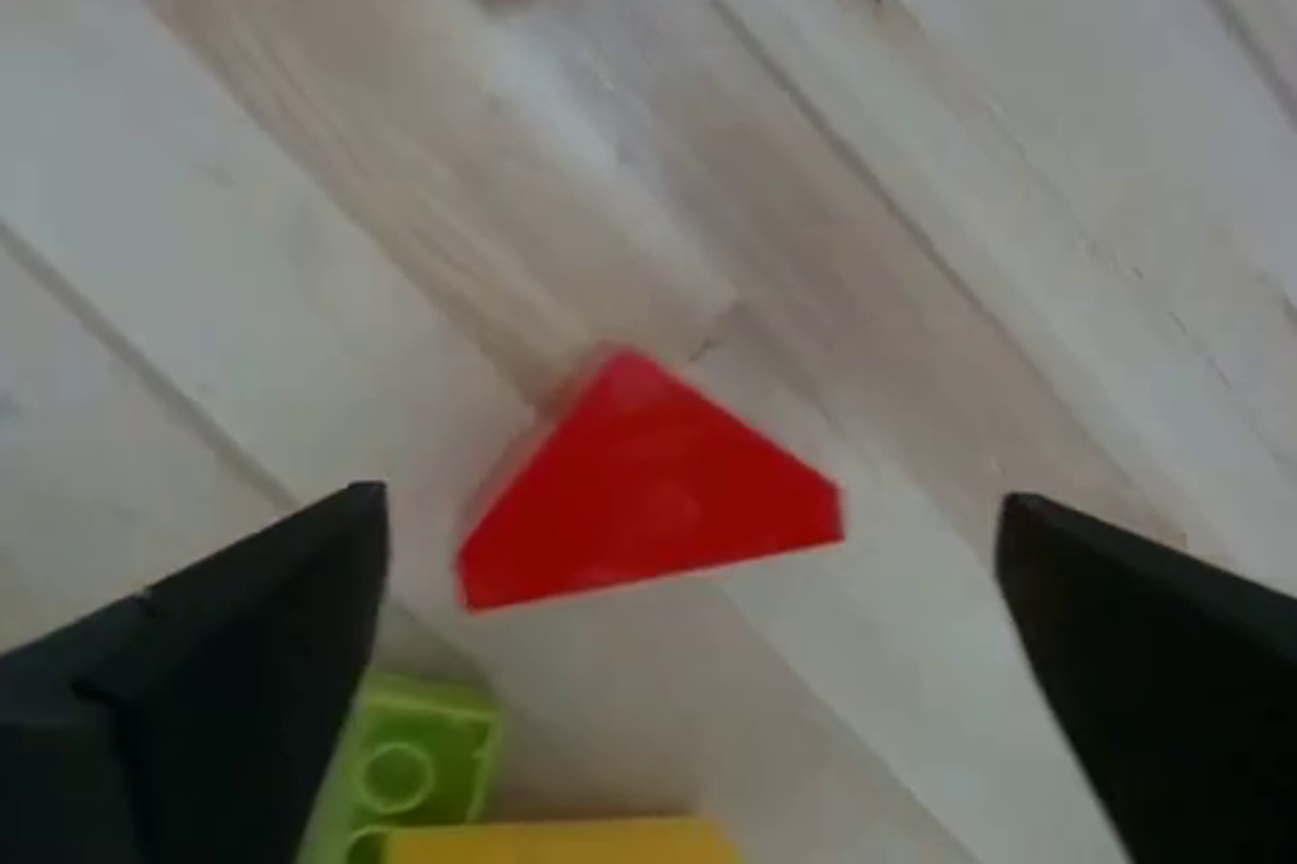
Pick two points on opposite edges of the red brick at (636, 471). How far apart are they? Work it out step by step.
True size ≈ 3.7 cm
Opposite edges: (613, 352), (658, 579)
Size in the image = √((658 - 613)² + (579 - 352)²) = 231 px
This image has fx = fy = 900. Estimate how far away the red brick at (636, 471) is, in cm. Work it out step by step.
Distance = focal length · true size / size in the image = 900 · 3.7 / 231 = 14.4 cm
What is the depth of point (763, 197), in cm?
17.4
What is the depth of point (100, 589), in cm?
16.2
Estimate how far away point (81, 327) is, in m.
0.158
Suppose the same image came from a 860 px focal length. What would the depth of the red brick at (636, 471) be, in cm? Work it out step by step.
Distance = focal length · true size / size in the image = 860 · 3.7 / 231 = 13.8 cm
